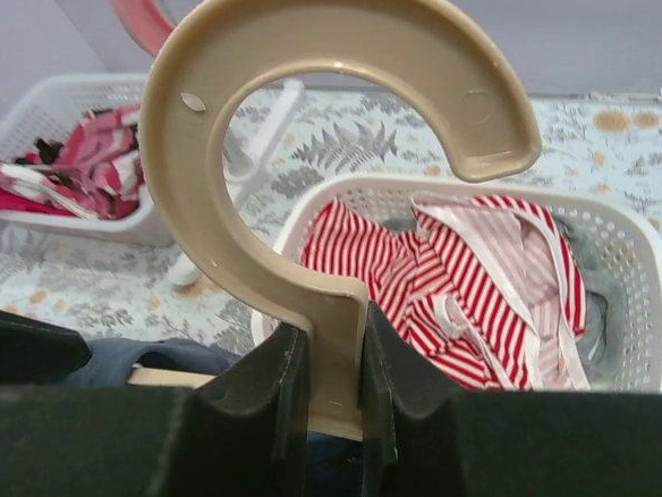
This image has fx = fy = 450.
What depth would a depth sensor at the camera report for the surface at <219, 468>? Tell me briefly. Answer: Close to 0.04 m.
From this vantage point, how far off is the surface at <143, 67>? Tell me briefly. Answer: 0.85 m or so.
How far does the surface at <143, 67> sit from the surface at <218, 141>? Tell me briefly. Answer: Just about 0.89 m.
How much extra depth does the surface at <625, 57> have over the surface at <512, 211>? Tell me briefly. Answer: Around 0.15 m deeper.
